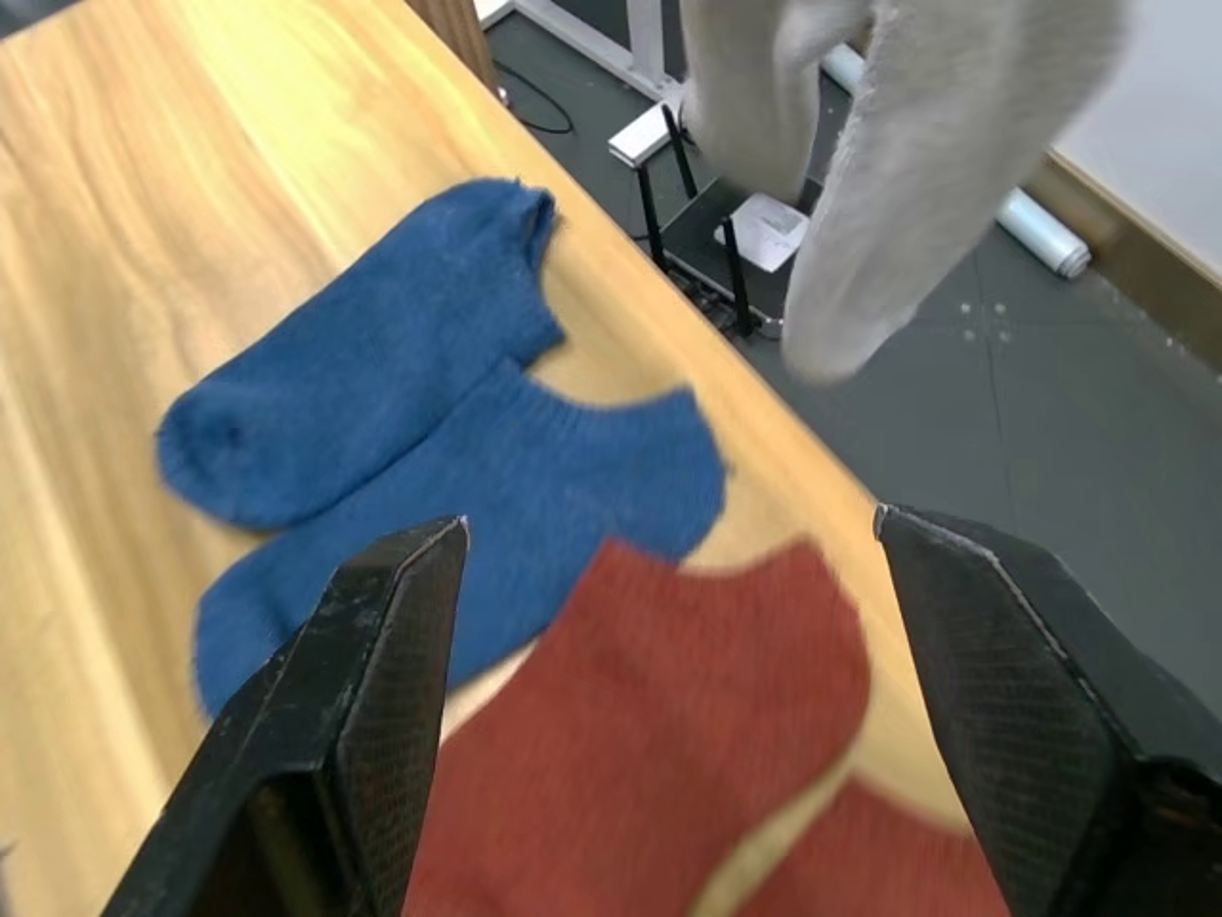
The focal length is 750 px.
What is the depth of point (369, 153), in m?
0.34
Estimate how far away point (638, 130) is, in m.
1.17
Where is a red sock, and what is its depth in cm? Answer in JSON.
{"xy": [680, 702], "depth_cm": 22.5}
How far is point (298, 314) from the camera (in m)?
0.30
